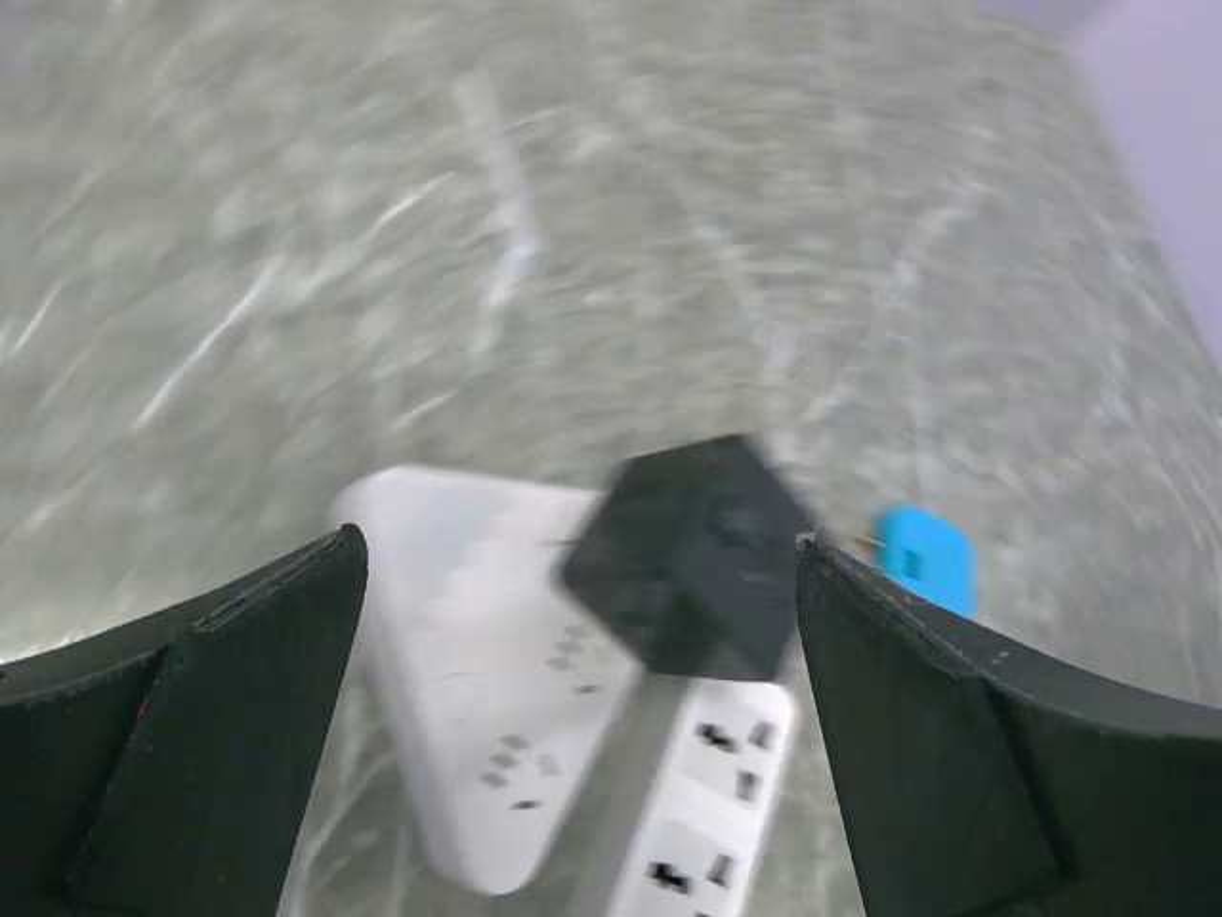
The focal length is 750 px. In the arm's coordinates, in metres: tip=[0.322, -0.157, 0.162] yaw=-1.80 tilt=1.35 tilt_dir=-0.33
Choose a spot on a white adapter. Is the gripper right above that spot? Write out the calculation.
White adapter: pixel (503, 682)
Going straight down, the gripper lands at: (452, 643)
Offset right in the image: about 0.019 m
Offset up in the image: about -0.010 m
Image right, in the arm's axes = (cos(yaw), sin(yaw)) = (cos(-1.80), sin(-1.80)) = (-0.227, -0.974)
Image up, in the arm's axes = (-sin(yaw), cos(yaw)) = (0.974, -0.227)
Move = offset right * image right + offset up * image up = 0.019 * (-0.227, -0.974) + (-0.010) * (0.974, -0.227) = (-0.014, -0.016) m
Target = tip + move = (0.322, -0.157) + (-0.014, -0.016) = (0.308, -0.173) m
Length of the move = sqrt((-0.014)^2 + (-0.016)^2) = 0.021 m
Lined up (within 0.02 m)? 0.021 >= 0.02, so no
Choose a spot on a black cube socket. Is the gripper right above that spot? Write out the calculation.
Black cube socket: pixel (680, 562)
Going straight down, the gripper lands at: (452, 643)
Offset right in the image: about 0.050 m
Offset up in the image: about 0.018 m
Image right, in the arm's axes = (cos(yaw), sin(yaw)) = (cos(-1.80), sin(-1.80)) = (-0.227, -0.974)
Image up, in the arm's axes = (-sin(yaw), cos(yaw)) = (0.974, -0.227)
Move = offset right * image right + offset up * image up = 0.050 * (-0.227, -0.974) + 0.018 * (0.974, -0.227) = (0.006, -0.053) m
Target = tip + move = (0.322, -0.157) + (0.006, -0.053) = (0.328, -0.210) m
Length of the move = sqrt(0.006^2 + (-0.053)^2) = 0.053 m
Lined up (within 0.02 m)? 0.053 >= 0.02, so no
